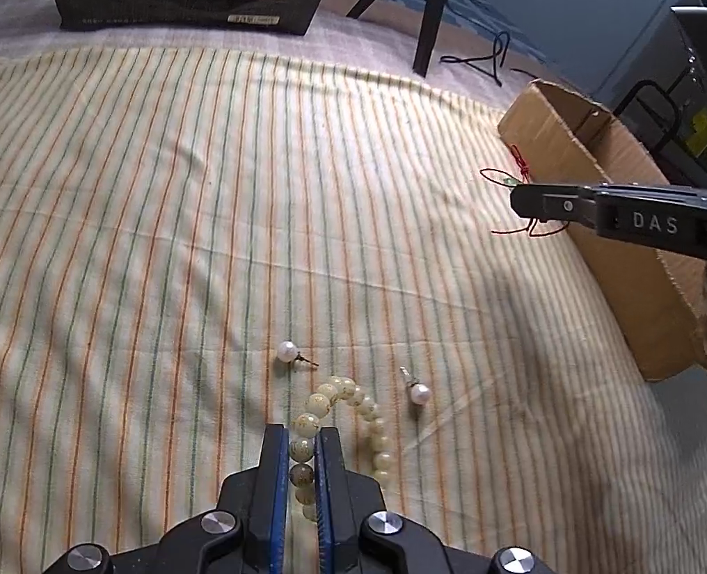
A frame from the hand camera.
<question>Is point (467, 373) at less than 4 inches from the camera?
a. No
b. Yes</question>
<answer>a</answer>
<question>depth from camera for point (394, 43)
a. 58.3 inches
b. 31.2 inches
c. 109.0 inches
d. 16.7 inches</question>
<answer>d</answer>
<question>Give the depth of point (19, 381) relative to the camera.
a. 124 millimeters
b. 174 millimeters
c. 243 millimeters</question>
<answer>a</answer>
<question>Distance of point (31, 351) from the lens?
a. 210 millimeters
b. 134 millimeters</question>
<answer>b</answer>
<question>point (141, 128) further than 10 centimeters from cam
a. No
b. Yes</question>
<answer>b</answer>
